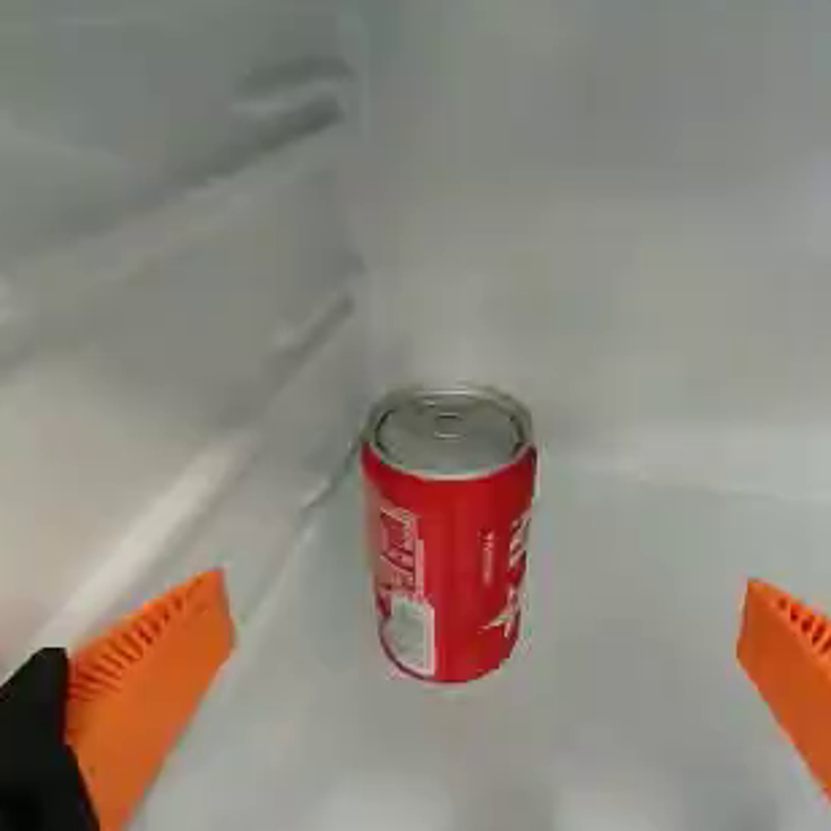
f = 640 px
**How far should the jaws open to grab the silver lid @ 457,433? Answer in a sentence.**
Edge to edge, the silver lid @ 457,433 spans 52 mm.

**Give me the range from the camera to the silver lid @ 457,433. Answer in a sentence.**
The distance between the lens and the silver lid @ 457,433 is 206 mm.

